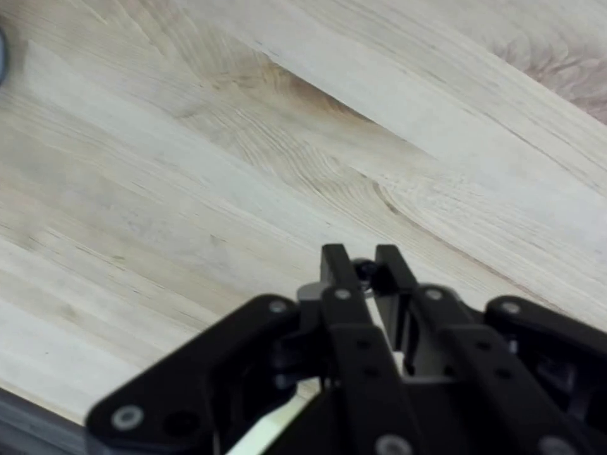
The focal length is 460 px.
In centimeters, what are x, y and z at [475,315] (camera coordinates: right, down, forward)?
(4.6, 2.4, 12.8)

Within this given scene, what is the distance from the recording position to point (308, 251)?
1.434ft

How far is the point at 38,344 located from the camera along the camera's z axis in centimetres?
53.8

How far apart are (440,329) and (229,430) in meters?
0.052

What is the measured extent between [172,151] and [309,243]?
5.87 inches

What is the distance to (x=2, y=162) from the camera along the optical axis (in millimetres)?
426

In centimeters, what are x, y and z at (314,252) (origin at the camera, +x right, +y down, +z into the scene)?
(1.0, 2.4, 43.7)

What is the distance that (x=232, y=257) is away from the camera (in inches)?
17.71

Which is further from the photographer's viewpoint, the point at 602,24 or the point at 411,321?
the point at 602,24

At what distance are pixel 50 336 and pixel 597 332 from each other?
56.2 centimetres

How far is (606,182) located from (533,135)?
0.072 m

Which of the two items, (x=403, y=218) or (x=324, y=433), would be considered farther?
(x=403, y=218)

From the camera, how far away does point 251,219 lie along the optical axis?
0.427 metres

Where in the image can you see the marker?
[364,268]

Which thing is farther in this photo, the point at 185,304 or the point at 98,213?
the point at 185,304

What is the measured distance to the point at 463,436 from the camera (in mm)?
84

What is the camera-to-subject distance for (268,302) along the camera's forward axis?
119mm

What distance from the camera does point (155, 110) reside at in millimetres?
387
